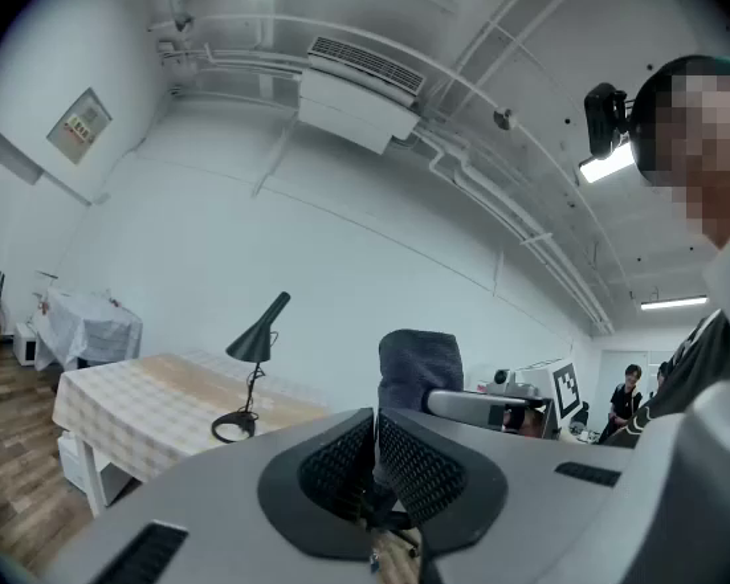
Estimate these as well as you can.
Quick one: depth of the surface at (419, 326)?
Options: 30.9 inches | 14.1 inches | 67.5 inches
67.5 inches
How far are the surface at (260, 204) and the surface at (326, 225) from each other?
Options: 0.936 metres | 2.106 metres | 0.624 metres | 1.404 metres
0.624 metres
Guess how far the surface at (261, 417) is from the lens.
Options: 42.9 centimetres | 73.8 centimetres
73.8 centimetres
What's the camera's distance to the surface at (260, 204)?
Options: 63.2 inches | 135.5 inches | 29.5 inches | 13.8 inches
63.2 inches
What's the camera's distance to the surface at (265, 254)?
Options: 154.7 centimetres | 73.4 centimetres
154.7 centimetres
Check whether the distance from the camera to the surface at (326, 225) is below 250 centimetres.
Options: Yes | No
Yes
